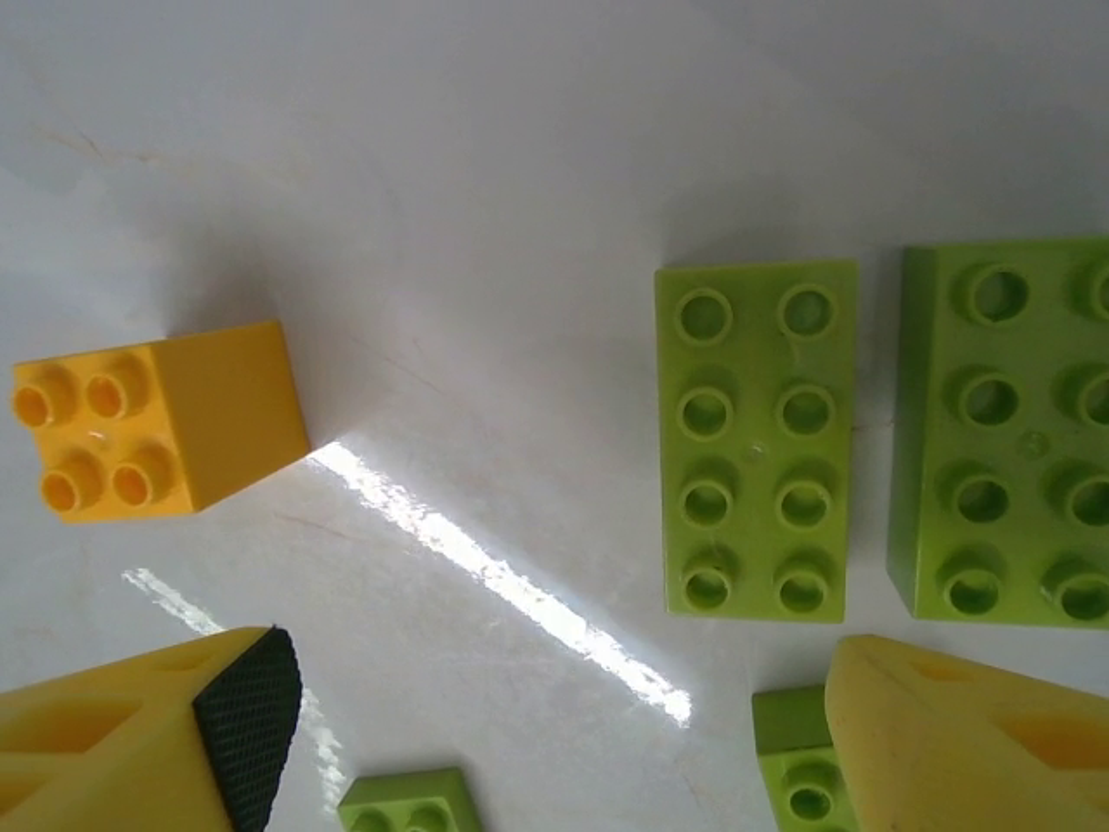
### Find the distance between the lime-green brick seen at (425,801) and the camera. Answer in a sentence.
Measured from the camera, the lime-green brick seen at (425,801) is 16.5 cm away.

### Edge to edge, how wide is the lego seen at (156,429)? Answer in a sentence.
A grasp on the lego seen at (156,429) requires a jaw opening of about 3.1 cm.

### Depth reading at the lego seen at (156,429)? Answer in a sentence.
Seen from the camera, the lego seen at (156,429) lies at a depth of 12.0 cm.

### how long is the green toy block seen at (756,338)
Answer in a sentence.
The longest measurement of the green toy block seen at (756,338) is around 6.2 cm.

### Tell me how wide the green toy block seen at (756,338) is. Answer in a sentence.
A gripper closing on the green toy block seen at (756,338) needs an opening of about 3.1 cm.

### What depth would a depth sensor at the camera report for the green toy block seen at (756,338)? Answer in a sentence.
Looking through the camera, the green toy block seen at (756,338) is about 11.3 cm away.

